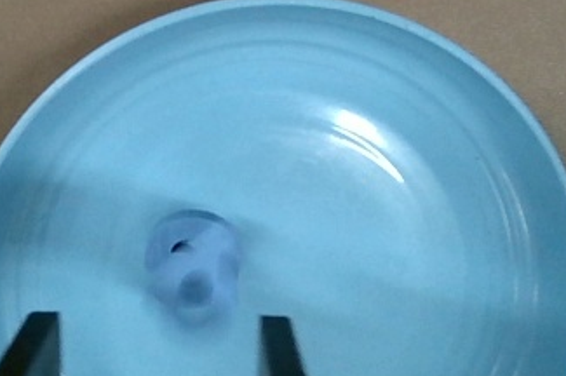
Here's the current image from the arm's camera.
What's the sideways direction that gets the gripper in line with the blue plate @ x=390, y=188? right
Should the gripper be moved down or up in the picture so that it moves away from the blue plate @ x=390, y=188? down
